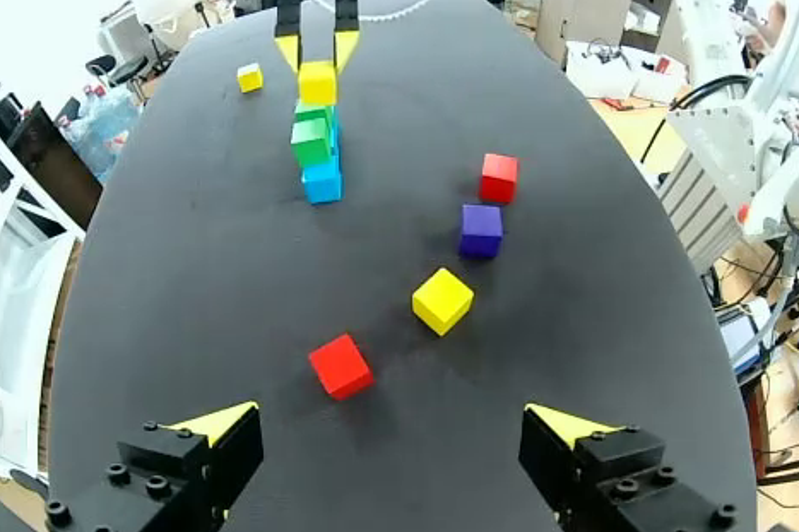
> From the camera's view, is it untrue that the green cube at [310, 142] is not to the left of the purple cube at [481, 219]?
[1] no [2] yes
[2] yes
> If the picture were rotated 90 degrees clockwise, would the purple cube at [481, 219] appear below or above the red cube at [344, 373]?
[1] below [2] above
[1] below
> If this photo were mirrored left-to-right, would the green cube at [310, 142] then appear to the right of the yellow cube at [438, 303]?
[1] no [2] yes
[2] yes
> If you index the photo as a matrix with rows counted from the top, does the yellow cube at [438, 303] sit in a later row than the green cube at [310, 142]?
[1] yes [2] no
[1] yes
